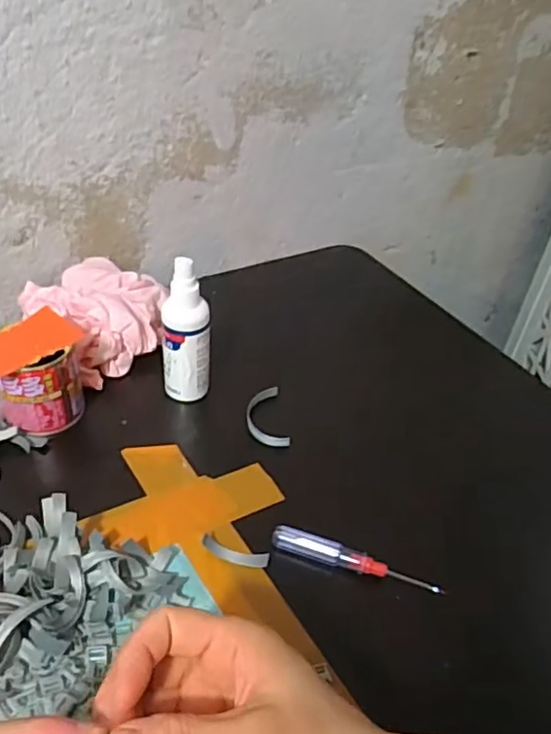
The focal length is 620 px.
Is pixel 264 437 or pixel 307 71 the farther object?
pixel 307 71

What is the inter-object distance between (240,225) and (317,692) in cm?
54.5

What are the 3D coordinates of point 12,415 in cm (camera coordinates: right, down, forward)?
(-21.5, 4.1, 49.8)

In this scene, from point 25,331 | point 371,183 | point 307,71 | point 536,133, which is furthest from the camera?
point 536,133

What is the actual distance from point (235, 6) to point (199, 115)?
0.307 ft

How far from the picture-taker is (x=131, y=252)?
2.131 ft

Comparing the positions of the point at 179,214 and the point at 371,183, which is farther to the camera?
the point at 371,183

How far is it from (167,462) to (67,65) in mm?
334

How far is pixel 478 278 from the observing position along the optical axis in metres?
1.02

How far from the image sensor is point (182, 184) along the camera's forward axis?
64.2 centimetres

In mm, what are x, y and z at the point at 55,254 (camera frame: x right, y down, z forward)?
(-213, -108, 605)

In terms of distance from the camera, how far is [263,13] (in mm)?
587

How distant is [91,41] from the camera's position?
52.4 cm

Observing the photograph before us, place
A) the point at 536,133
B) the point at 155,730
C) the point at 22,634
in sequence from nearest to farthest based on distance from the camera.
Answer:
the point at 155,730
the point at 22,634
the point at 536,133

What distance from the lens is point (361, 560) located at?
1.375ft

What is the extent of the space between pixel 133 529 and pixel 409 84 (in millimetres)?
581

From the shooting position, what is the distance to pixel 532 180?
0.95 meters

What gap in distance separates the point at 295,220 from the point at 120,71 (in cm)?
25.8

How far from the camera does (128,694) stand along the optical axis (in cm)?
23.6

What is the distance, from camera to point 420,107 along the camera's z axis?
75.5 cm

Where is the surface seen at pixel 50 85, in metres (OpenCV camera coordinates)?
(-0.185, -0.229, 0.524)

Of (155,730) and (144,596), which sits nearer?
(155,730)

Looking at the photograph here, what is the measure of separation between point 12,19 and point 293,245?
364 mm
